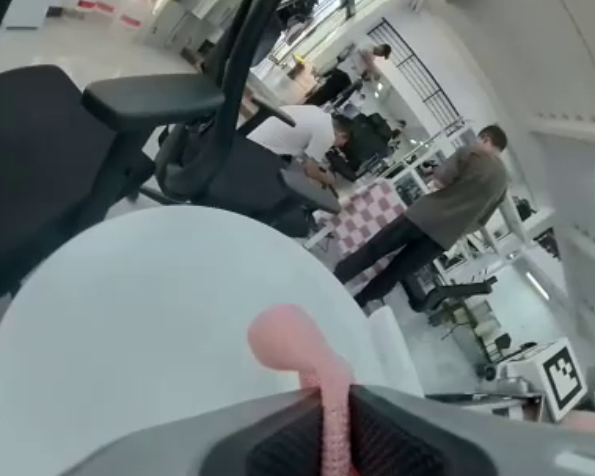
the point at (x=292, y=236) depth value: 94.6 centimetres
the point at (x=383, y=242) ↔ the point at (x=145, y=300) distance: 139.5 centimetres
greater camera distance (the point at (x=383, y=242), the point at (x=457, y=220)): the point at (x=383, y=242)
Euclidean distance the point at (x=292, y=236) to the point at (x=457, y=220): 93.5 centimetres
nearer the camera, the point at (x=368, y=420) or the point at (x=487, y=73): the point at (x=368, y=420)
